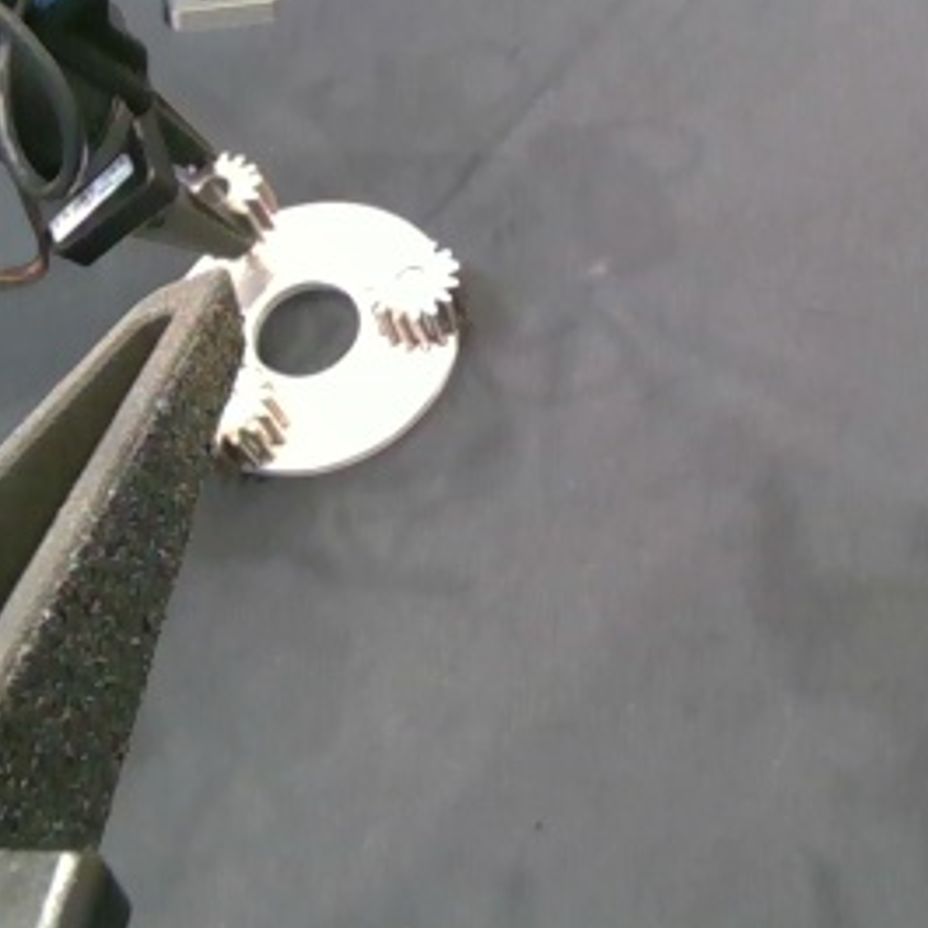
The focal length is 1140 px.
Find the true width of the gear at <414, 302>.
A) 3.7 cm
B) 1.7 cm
A
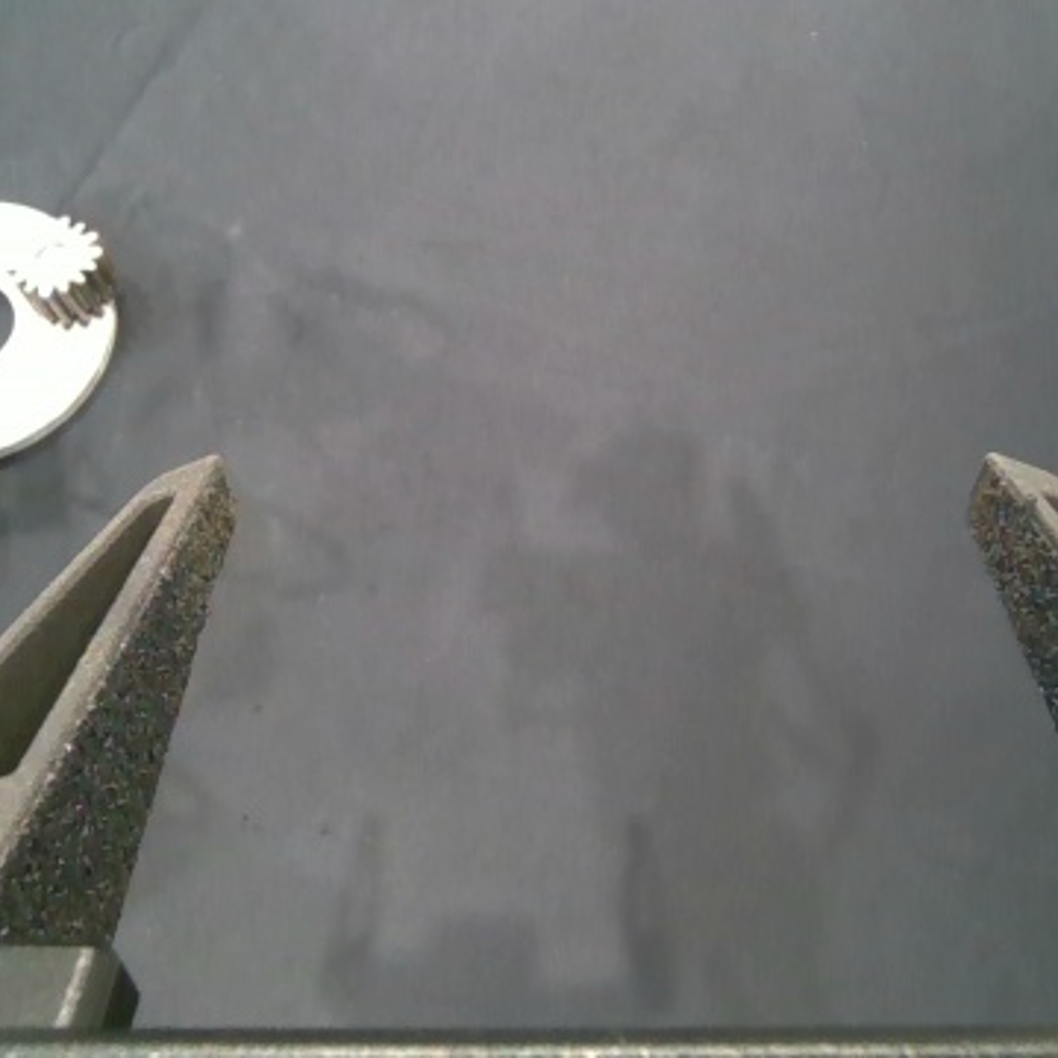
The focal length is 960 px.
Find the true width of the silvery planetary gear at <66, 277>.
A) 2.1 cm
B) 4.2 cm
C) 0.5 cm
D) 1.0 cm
B
